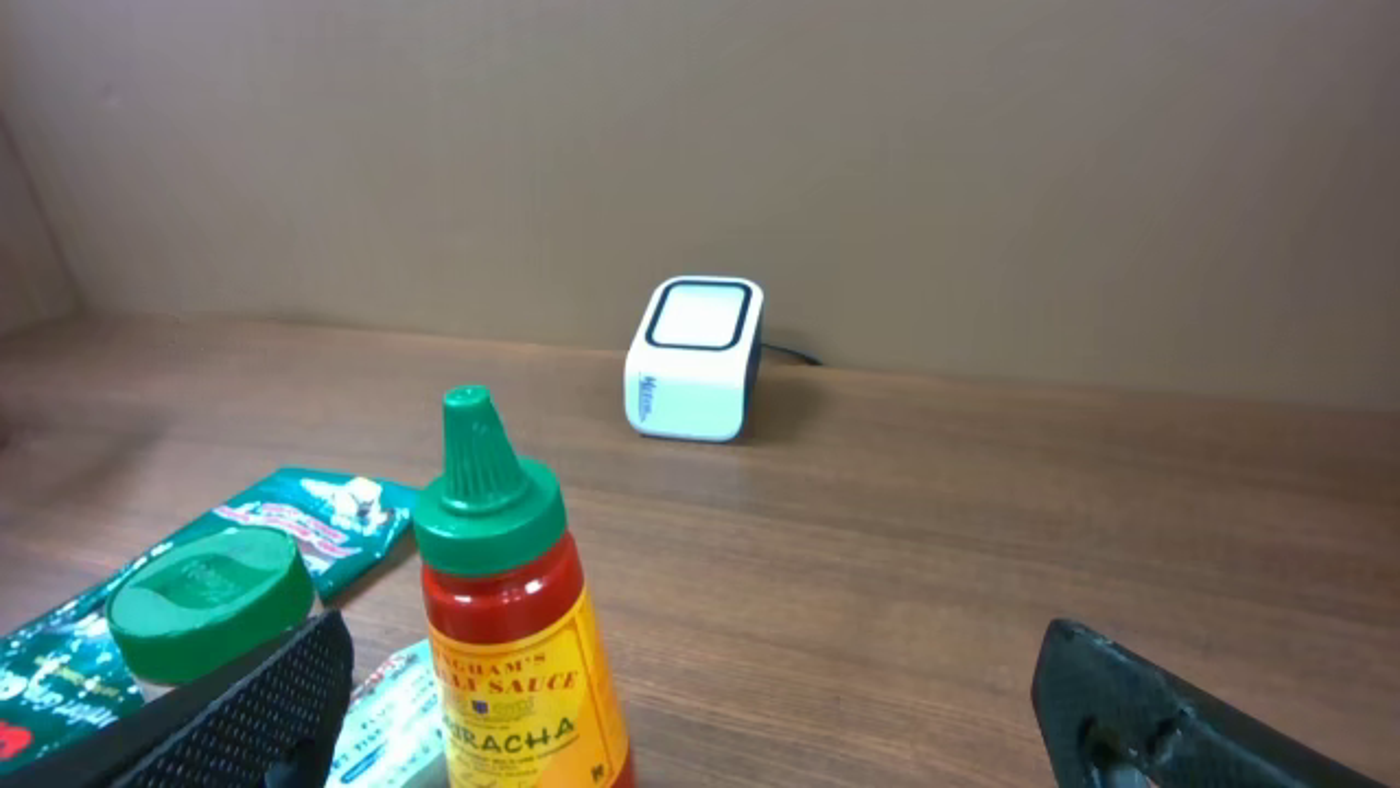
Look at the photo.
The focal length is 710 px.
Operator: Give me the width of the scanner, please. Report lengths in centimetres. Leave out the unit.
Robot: 10
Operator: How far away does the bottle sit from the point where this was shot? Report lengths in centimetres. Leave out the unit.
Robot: 19
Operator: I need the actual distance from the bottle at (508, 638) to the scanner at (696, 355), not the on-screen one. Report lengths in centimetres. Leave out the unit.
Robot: 34
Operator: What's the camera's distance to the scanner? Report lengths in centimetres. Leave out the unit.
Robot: 52
